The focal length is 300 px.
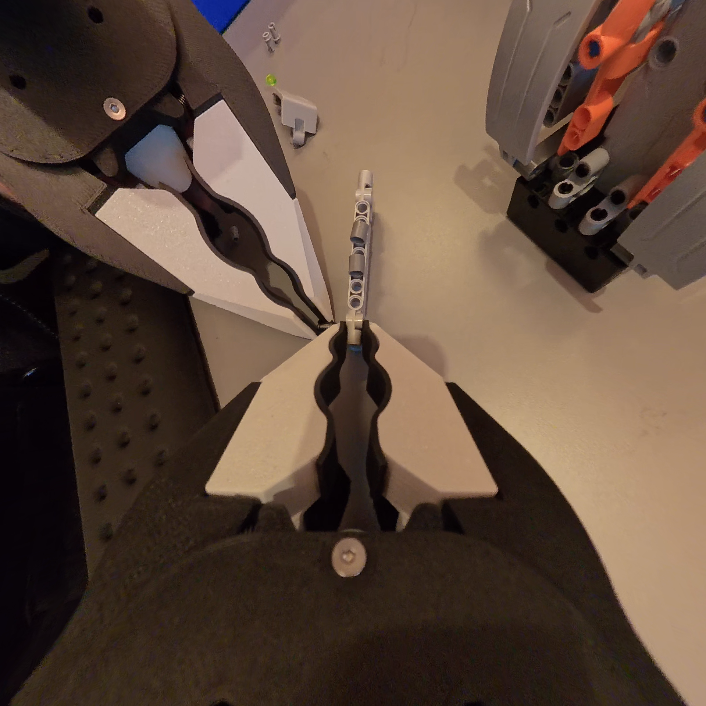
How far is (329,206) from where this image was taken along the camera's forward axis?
18.6cm

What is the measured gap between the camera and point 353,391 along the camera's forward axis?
0.16 meters

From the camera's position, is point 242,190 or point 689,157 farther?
point 242,190

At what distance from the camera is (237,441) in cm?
7.4

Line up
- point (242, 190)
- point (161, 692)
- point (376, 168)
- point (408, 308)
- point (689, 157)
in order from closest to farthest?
point (161, 692) < point (689, 157) < point (242, 190) < point (408, 308) < point (376, 168)

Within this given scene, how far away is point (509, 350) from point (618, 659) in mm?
112

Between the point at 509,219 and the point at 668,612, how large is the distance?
0.556 ft

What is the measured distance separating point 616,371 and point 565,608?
0.382 feet

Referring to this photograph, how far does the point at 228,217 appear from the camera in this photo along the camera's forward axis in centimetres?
20.9

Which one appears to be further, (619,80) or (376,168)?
(376,168)

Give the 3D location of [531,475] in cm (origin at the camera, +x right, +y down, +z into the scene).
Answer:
(4.1, 2.8, 6.7)

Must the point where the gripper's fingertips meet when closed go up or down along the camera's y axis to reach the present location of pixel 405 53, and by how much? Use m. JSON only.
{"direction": "up", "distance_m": 0.178}

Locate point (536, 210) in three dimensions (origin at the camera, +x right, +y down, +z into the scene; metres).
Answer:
(0.080, -0.062, 0.129)

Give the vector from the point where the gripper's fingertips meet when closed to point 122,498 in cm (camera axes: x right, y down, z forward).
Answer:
(-12.7, 9.4, 1.0)

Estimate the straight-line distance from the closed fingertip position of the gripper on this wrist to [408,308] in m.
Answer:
0.03

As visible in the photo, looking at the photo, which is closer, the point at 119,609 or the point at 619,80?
the point at 119,609

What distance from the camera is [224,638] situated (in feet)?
0.13

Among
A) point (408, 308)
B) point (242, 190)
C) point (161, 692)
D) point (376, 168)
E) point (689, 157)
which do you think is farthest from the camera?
point (376, 168)

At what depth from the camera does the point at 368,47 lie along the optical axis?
0.661 feet

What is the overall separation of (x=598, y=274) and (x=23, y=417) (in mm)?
324

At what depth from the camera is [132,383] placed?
17.6cm

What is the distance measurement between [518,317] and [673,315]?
5.7cm

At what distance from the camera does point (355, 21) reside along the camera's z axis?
210mm

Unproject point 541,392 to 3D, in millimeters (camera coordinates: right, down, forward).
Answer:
(83, 18, 131)

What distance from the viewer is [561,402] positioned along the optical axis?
12.8cm

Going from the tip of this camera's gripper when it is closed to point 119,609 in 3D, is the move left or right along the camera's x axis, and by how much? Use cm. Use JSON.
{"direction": "left", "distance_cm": 3.7}
